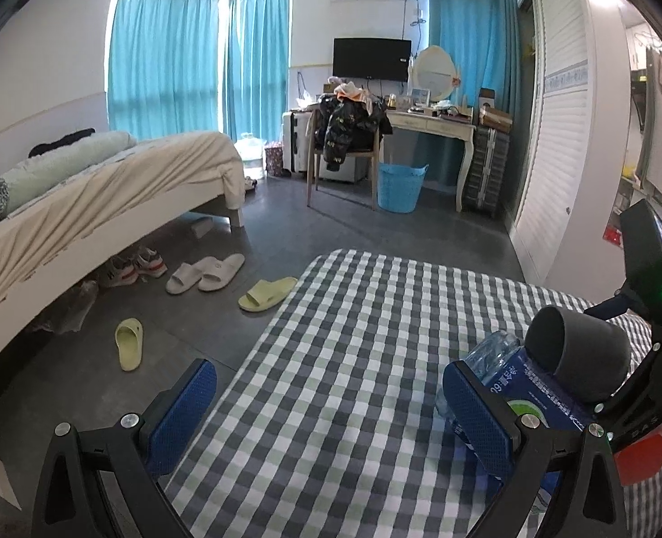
- viewer distance to point (252, 276): 117.0cm.
- true distance point (427, 415) to point (311, 318): 12.7cm.
- depth to point (427, 415): 16.2cm.
- distance point (503, 286) to point (128, 287): 139.8cm.
